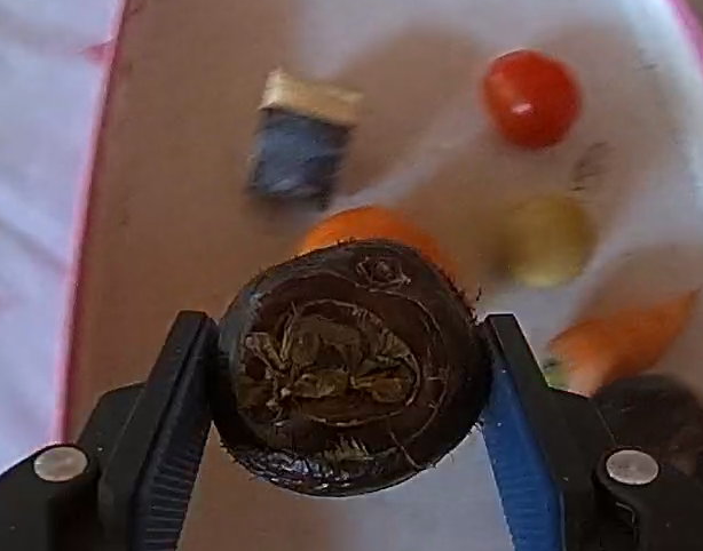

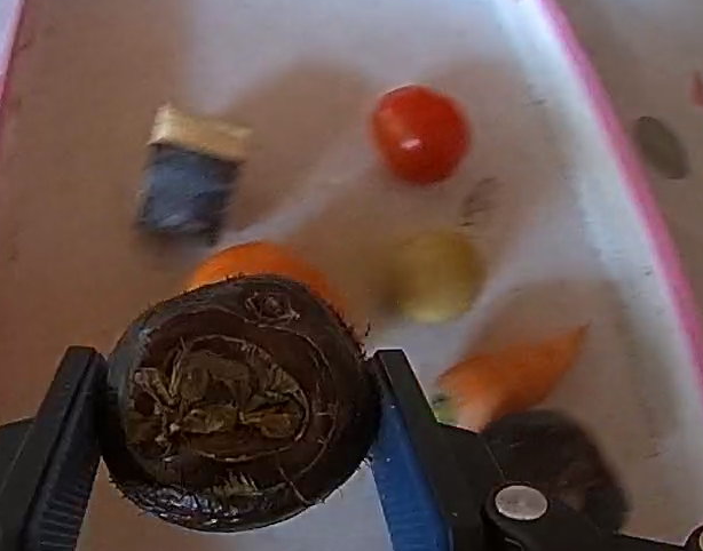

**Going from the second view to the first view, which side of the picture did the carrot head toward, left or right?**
right

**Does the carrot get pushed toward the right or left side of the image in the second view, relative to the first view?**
left

